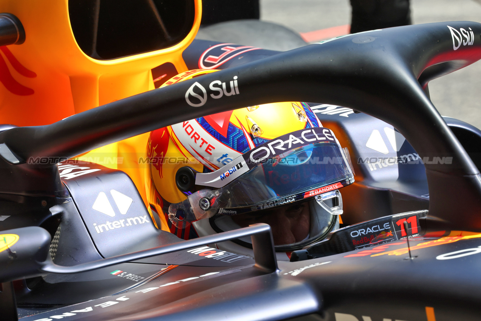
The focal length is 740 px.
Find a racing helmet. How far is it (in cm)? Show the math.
Pixel: (248, 175)
Edge pixels: (147, 170), (352, 179)
Apparent span = √((352 − 147)² + (179 − 170)²) = 205 px
True span ≈ 31.0 cm
Depth = focal length × true span / apparent span = 740 × 31.0 / 205 = 111.9 cm
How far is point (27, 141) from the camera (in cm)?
91.4
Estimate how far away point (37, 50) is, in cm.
121.8
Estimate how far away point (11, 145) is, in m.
0.935
